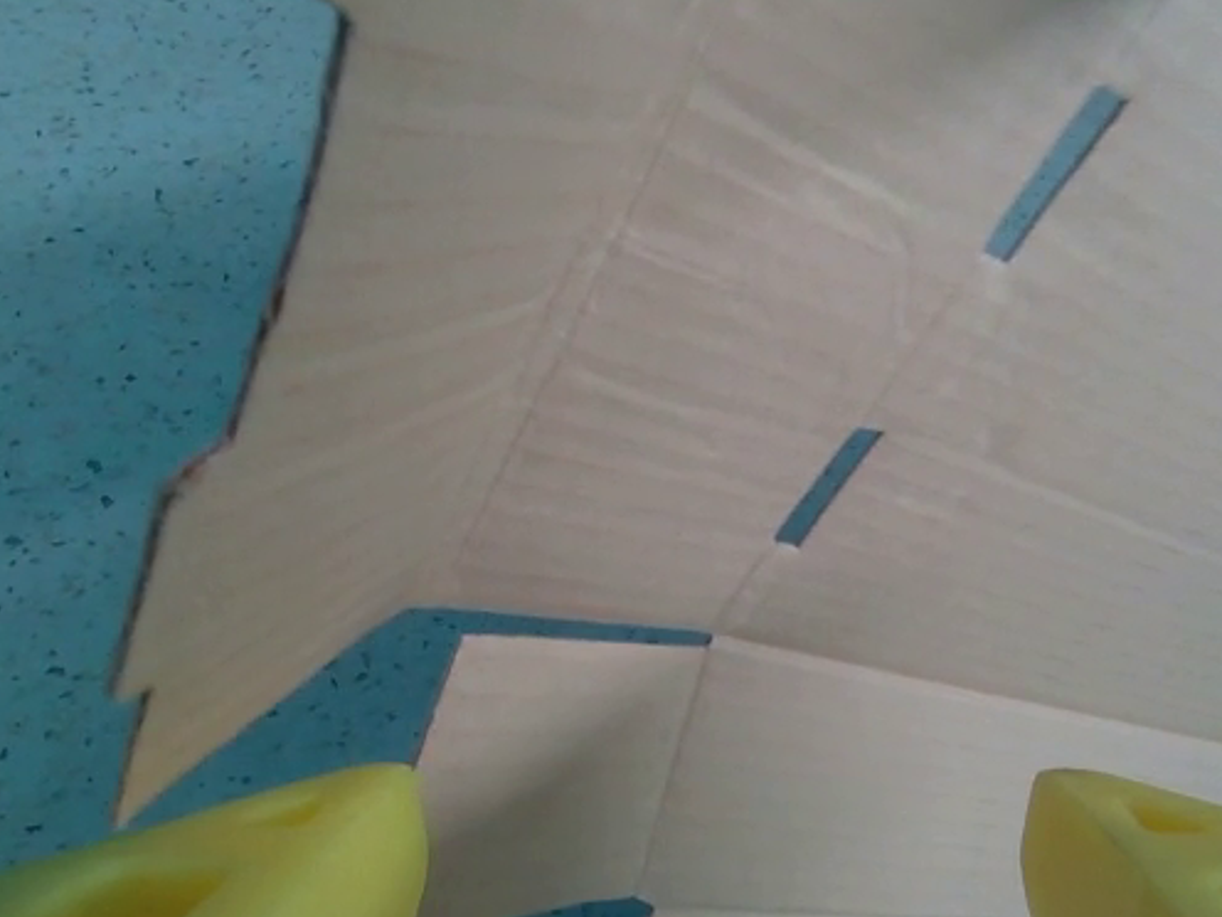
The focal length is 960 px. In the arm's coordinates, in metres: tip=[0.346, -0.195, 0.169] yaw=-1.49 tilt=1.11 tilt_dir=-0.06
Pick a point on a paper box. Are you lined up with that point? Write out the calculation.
Paper box: at (907, 319)
Where the gripper would land if lowered vertically: (626, 910)
Offset right in the picture ≈ 0.013 m
Offset up in the picture ≈ 0.046 m
Picture right, in the arm's axes = (cos(yaw), sin(yaw)) = (cos(-1.49), sin(-1.49)) = (0.081, -0.997)
Picture up, in the arm's axes = (-sin(yaw), cos(yaw)) = (0.997, 0.081)
Move = offset right × picture right + offset up × picture up = 0.013 × (0.081, -0.997) + 0.046 × (0.997, 0.081) = (0.047, -0.009) m
Goal = tip + move = (0.346, -0.195) + (0.047, -0.009) = (0.393, -0.204) m
Length of the move = √(0.047² + (-0.009)²) = 0.048 m
Lined up (within 0.02 m)? 0.048 ≥ 0.02, so no
